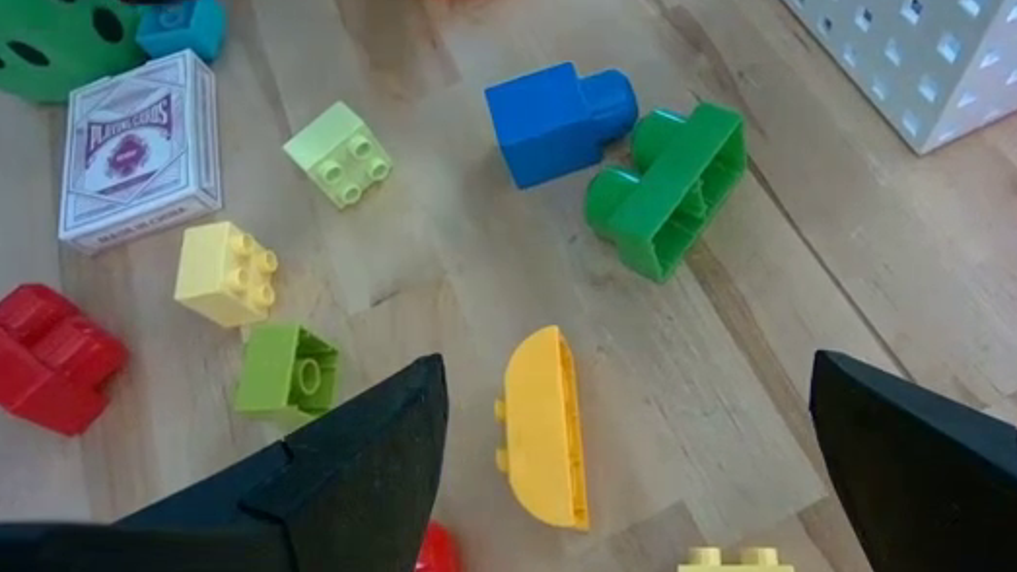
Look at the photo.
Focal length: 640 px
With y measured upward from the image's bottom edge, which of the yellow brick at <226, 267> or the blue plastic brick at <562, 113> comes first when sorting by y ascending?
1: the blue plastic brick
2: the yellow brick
2
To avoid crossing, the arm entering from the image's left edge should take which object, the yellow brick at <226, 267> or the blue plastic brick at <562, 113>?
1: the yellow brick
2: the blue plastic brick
1
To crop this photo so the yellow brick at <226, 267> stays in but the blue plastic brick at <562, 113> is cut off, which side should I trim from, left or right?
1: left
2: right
2
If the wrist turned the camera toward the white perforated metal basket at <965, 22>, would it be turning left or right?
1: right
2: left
1
